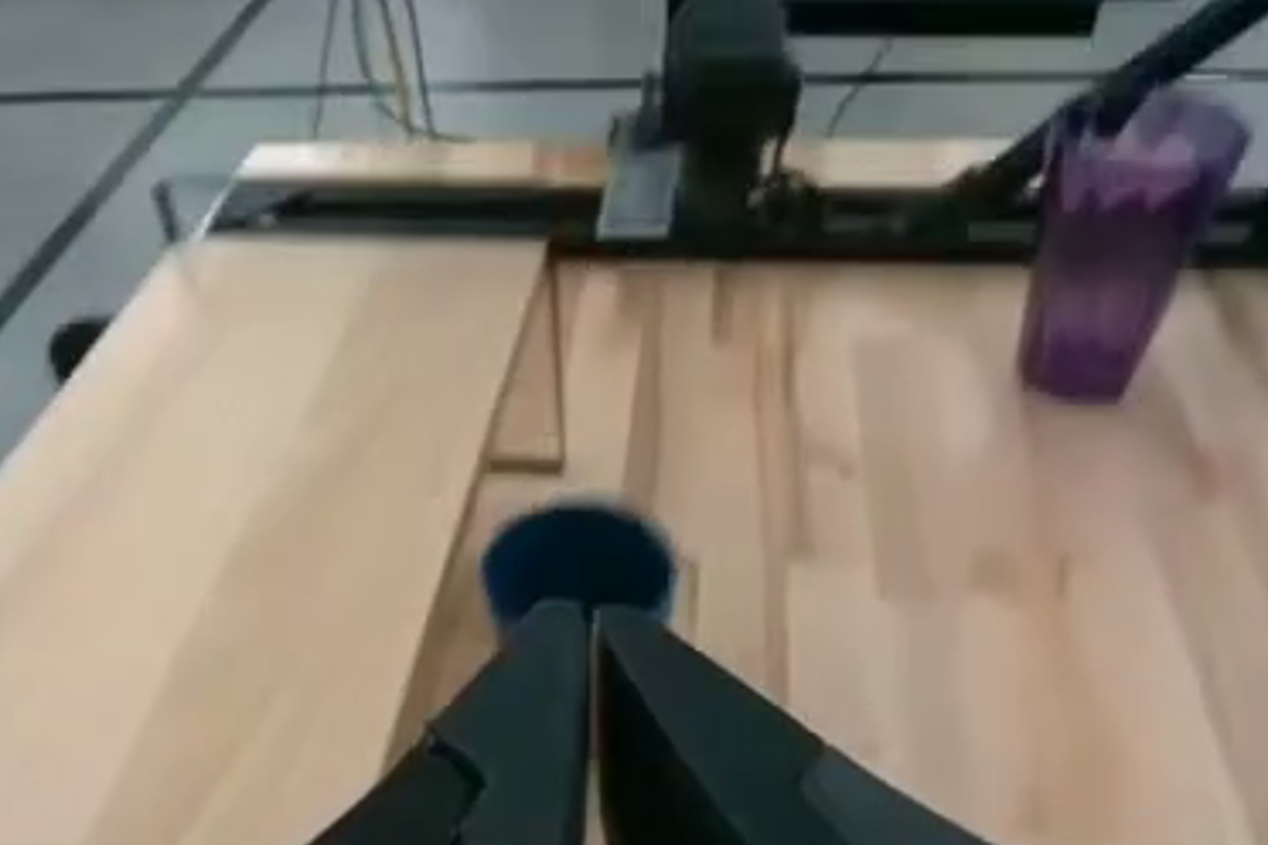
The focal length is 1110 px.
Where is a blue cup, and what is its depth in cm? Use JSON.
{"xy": [574, 563], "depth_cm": 44.9}
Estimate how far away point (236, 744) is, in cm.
33.6
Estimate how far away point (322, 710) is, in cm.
34.2
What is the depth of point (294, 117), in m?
2.838
